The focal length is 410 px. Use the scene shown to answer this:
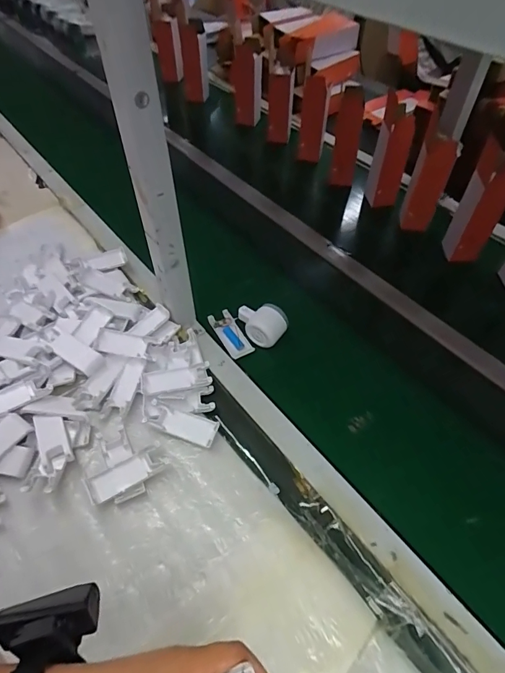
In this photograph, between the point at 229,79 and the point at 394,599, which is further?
the point at 229,79

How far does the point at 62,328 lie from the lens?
0.653 meters

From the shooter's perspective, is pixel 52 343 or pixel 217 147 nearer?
pixel 52 343

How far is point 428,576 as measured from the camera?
0.482 meters

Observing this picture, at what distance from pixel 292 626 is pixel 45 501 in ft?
1.095

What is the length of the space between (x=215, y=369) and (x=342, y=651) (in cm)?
39.4

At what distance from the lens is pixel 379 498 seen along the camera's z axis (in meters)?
0.581

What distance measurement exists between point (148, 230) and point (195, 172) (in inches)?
22.40

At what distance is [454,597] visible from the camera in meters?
0.467

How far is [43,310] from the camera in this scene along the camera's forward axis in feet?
2.225

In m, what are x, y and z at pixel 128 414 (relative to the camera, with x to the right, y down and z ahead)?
(-0.184, 0.115, 0.604)

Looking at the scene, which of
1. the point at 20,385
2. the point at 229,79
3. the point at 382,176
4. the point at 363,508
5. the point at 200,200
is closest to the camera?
the point at 363,508

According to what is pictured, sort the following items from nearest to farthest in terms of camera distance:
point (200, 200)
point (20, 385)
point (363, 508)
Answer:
point (363, 508) < point (20, 385) < point (200, 200)

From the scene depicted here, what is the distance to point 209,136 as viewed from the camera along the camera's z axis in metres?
1.403

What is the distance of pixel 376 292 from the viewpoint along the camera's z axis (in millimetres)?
788

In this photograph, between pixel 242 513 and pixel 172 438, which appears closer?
pixel 242 513

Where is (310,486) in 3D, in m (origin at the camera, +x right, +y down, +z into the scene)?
(0.076, 0.198, 0.540)

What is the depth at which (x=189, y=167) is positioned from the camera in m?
1.050

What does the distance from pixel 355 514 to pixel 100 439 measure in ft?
1.173

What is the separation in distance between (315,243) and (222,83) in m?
0.833

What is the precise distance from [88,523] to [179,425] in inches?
6.43

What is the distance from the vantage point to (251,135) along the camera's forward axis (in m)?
1.299

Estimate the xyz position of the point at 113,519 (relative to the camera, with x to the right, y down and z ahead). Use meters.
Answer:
(-0.174, 0.230, 0.511)
